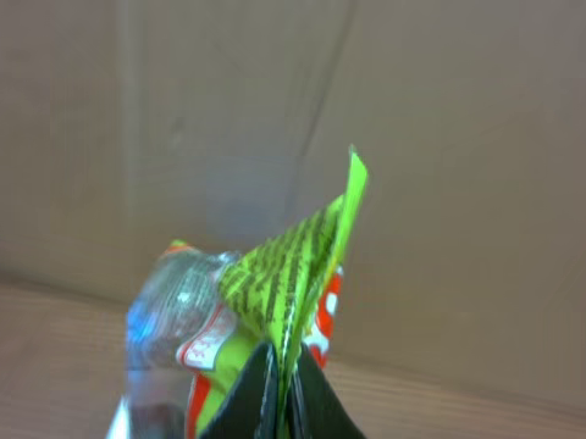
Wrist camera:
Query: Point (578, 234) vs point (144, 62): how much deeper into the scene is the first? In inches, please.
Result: 2.4
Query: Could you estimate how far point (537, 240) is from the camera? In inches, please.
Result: 13.3
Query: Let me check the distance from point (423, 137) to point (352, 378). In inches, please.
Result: 10.9
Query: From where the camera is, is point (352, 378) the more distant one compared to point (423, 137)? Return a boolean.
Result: True
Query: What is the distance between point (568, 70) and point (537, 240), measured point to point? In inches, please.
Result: 5.8
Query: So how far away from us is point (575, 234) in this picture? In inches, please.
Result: 13.0
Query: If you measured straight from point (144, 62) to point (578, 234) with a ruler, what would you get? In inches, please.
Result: 14.3
